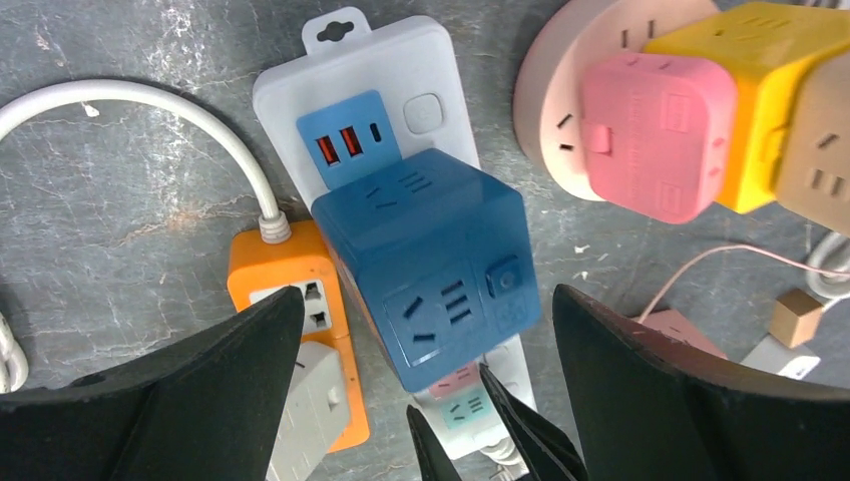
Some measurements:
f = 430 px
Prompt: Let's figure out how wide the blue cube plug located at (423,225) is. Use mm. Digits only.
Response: 60

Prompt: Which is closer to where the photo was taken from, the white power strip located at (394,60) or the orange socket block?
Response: white power strip

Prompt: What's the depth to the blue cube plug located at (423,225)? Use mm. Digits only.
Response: 132

